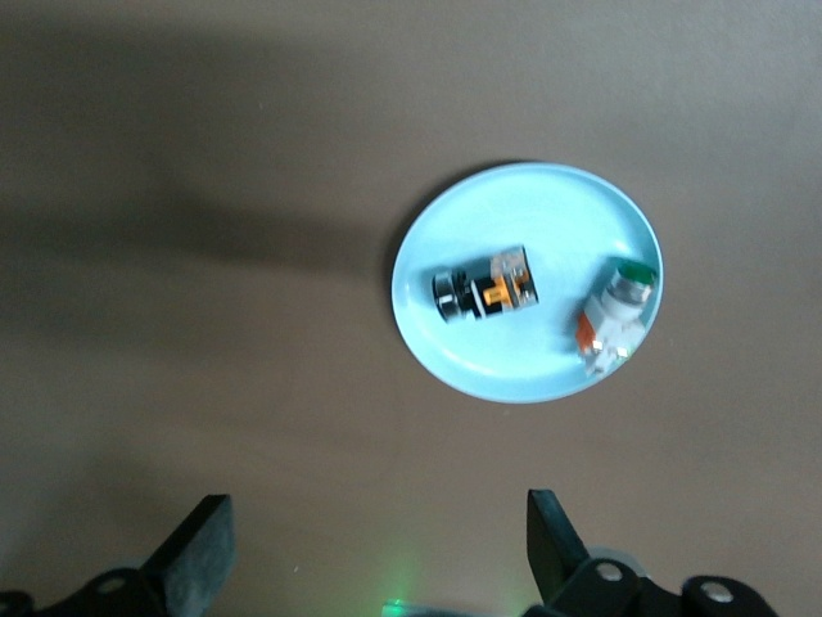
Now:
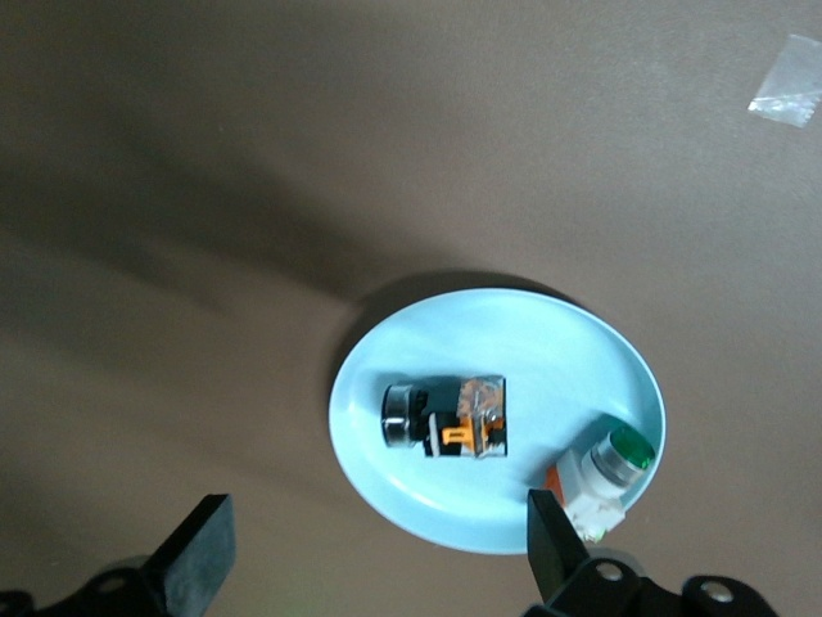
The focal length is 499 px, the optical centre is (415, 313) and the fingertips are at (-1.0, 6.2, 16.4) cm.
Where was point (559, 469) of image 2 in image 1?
[586, 312]
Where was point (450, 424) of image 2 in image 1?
[488, 285]
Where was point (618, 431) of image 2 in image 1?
[624, 265]
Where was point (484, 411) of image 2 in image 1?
[512, 270]
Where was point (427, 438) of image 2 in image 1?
[473, 304]
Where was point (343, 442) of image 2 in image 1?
[411, 334]
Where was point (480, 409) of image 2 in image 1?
[509, 269]
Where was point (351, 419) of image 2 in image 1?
[412, 314]
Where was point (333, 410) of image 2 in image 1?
[396, 309]
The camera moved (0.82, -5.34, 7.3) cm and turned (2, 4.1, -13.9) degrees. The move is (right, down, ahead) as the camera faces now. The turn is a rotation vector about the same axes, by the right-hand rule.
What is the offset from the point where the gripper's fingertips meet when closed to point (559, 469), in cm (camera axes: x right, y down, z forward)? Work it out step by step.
In image 1: (586, 312)
Lens distortion: small
Corrected for the turn = (586, 312) rotated by (-2, -4.1, 13.9) degrees = (541, 365)
Disparity in y = 365 - 469 = -104 px
Pixels from centre = 365 - 313 = 52 px
Depth = (focal length * move down - pixels from centre * move ahead) / disparity = (499 * (-5.34) - 52 * 7.3) / (-104) = (-2664.66 - 379.6) / (-104) = -3044.26 / (-104) = 29.3 cm
Right of the camera = (x - centre x) * depth / focal length = (559 - 415) * 29.3 / 499 = 8.5 cm
Down from the camera = (y - centre y) * depth / focal length = (469 - 313) * 29.3 / 499 = 9.2 cm
Offset = (right, down, depth) - fingertips = (8.5, 9.2, 29.3) - (-1.0, 6.2, 16.4) = (9.5, 3.0, 12.9) cm
If I closed now, would that point be between the fingertips? no
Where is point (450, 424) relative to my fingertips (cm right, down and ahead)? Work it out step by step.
In image 1: (488, 285)
Lens distortion: small
Corrected for the turn = (488, 285) rotated by (-2, -4.1, 13.9) degrees = (455, 316)
Disparity in y = 316 - 424 = -108 px
Pixels from centre = 316 - 313 = 3 px
Depth = (focal length * move down - pixels from centre * move ahead) / disparity = (499 * (-5.34) - 3 * 7.3) / (-108) = (-2664.66 - 21.9) / (-108) = -2686.56 / (-108) = 24.9 cm
Right of the camera = (x - centre x) * depth / focal length = (450 - 415) * 24.9 / 499 = 1.7 cm
Down from the camera = (y - centre y) * depth / focal length = (424 - 313) * 24.9 / 499 = 5.5 cm
Offset = (right, down, depth) - fingertips = (1.7, 5.5, 24.9) - (-1.0, 6.2, 16.4) = (2.7, -0.7, 8.5) cm
If I closed now, would that point be between the fingertips? no
